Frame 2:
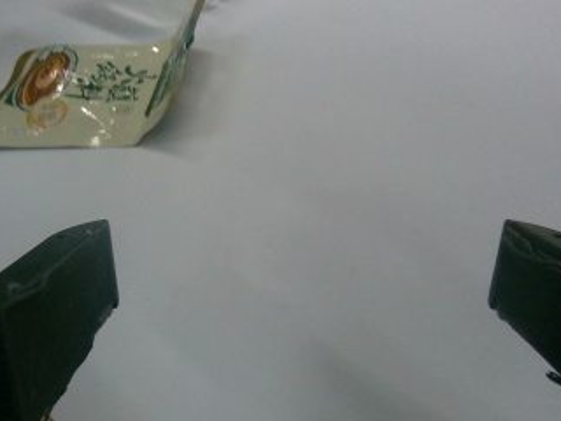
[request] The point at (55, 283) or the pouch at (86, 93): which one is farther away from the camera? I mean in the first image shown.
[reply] the pouch at (86, 93)
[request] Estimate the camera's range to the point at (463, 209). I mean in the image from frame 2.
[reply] ~20 cm
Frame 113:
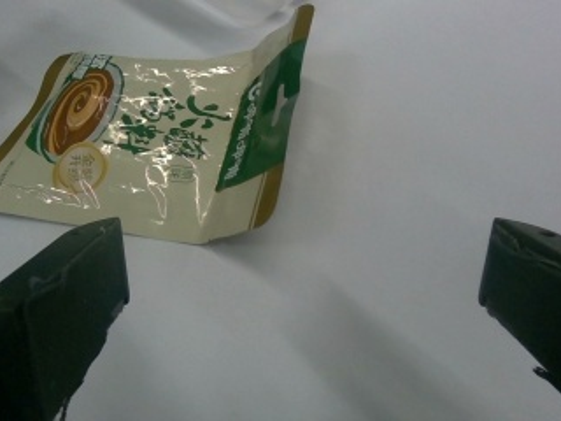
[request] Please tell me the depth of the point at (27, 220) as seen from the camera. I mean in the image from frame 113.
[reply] ~19 cm
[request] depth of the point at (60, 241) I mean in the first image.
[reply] ~8 cm
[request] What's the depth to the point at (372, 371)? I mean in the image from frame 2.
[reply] ~15 cm
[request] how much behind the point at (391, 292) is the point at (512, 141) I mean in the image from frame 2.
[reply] ~5 cm
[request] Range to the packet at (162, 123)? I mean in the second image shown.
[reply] ~20 cm
